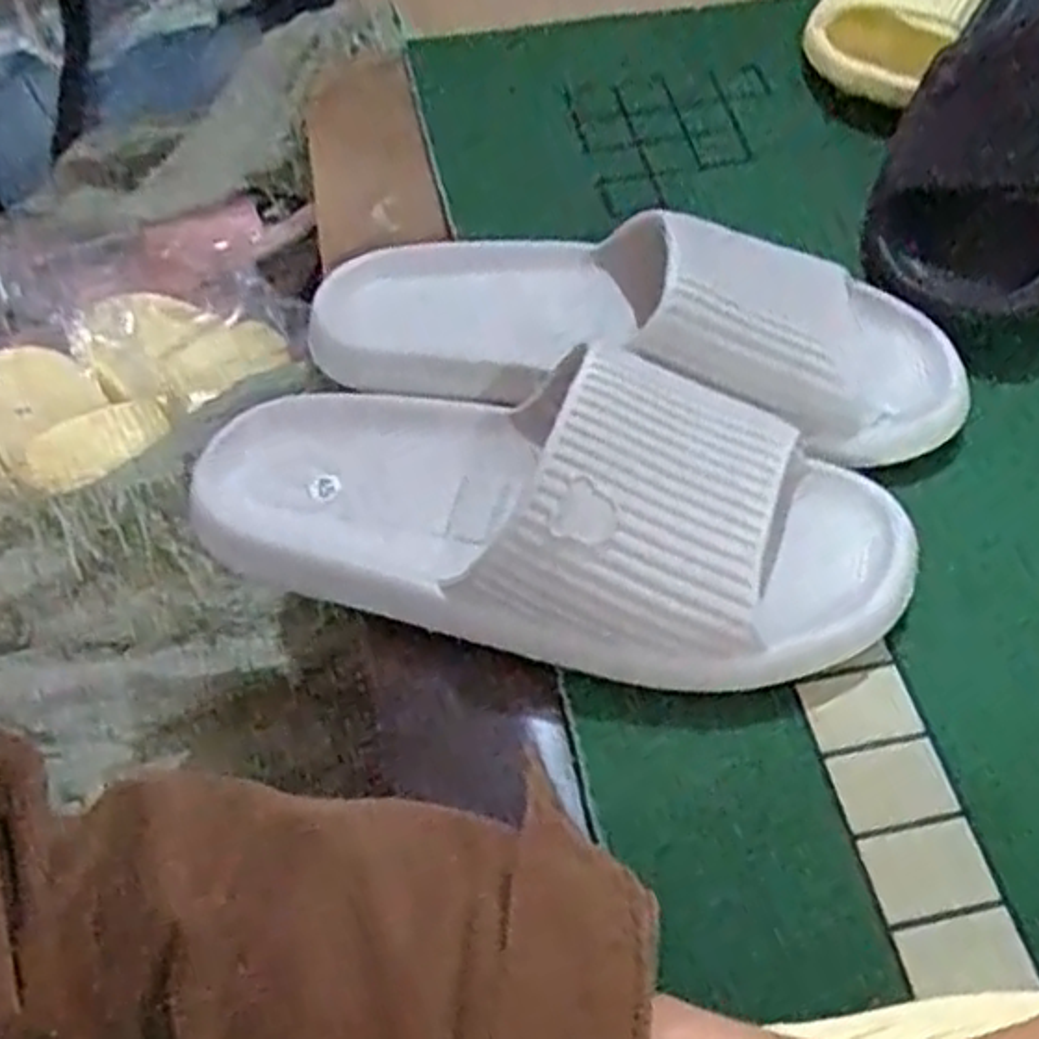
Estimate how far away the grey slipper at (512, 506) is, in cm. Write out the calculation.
Opposite edges: (223, 426), (903, 617)
Physical span across the view ~ 27.0 cm
Span in the image = sqrt((903 - 223)**2 + (617 - 426)**2) = 706 px
Focal length ~ 1170 px
Distance from the camera = focal length * physical span / span in the image = 1170 * 27.0 / 706 = 44.7 cm
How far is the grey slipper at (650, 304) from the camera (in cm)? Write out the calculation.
Opposite edges: (317, 291), (970, 391)
Physical span across the view ~ 28.6 cm
Span in the image = sqrt((970 - 317)**2 + (391 - 291)**2) = 661 px
Distance from the camera = focal length * physical span / span in the image = 1170 * 28.6 / 661 = 50.6 cm
